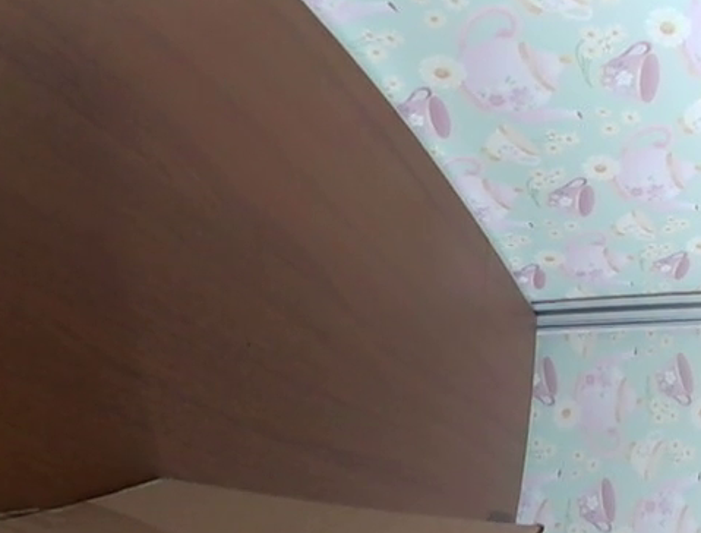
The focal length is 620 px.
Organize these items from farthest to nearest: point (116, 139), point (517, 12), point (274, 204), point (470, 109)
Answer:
point (470, 109)
point (517, 12)
point (274, 204)
point (116, 139)

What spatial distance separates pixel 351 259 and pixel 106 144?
0.189 m

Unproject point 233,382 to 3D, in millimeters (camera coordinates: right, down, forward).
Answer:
(-56, 56, 291)

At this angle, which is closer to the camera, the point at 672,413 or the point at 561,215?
the point at 561,215

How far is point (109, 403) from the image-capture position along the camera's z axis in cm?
22.9

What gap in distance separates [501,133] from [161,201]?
1.228ft

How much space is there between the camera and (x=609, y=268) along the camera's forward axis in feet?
2.365

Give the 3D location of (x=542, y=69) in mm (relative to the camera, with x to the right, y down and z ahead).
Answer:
(162, -163, 467)

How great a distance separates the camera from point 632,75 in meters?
0.445

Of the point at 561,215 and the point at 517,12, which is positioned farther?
the point at 561,215

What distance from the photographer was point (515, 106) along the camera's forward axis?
512 mm

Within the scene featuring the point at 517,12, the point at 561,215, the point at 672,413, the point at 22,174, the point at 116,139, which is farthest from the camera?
the point at 672,413

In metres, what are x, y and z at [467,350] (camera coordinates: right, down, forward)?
(0.108, 0.073, 0.552)

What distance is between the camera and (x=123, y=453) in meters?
0.231

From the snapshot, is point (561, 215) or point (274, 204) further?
point (561, 215)

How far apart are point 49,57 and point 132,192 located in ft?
0.230

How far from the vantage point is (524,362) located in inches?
28.12

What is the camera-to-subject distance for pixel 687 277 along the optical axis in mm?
697

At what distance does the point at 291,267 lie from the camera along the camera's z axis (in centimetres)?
34.2

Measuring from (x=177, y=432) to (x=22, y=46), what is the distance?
0.590 feet

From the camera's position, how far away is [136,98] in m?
0.260

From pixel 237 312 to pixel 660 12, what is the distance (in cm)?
37.8

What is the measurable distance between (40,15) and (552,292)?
722mm
